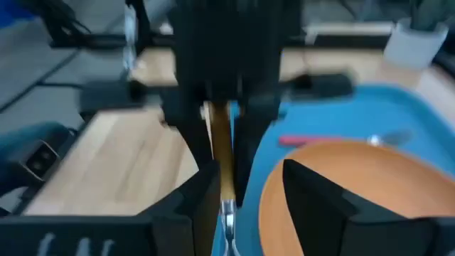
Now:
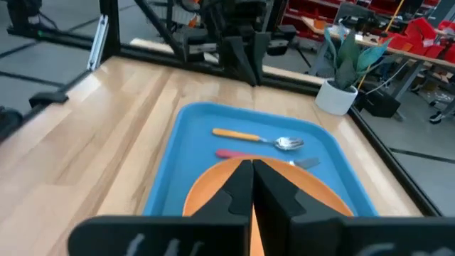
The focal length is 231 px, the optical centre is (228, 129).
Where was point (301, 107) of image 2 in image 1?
[367, 66]
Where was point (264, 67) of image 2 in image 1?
[311, 25]
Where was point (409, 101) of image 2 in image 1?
out of view
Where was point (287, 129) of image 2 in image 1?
[359, 99]
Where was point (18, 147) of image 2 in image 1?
[77, 165]
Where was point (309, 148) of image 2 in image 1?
[391, 116]
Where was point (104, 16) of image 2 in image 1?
[129, 7]
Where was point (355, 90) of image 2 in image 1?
[443, 29]
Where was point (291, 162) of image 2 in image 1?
[374, 140]
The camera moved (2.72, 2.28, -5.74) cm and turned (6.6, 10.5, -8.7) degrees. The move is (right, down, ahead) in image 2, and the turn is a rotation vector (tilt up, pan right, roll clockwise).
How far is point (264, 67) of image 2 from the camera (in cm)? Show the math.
In image 1: (311, 25)
Lens distortion: small
With the camera's turn undone = (311, 25) rotated by (-6.6, -10.5, 8.7) degrees = (275, 69)
Shift in x = 275 − 264 = 11 px
Pixels from centre = 275 − 228 = 47 px
Depth = (focal length × move right − pixels from centre × move ahead) / shift = (231 × 2.72 − 47 × (-5.74)) / 11 = (628.32 − (-269.78)) / 11 = 898.1 / 11 = 81.6 cm
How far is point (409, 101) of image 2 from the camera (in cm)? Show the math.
In image 1: out of view, so can't triangulate
Estimated depth ≈ 316.5 cm
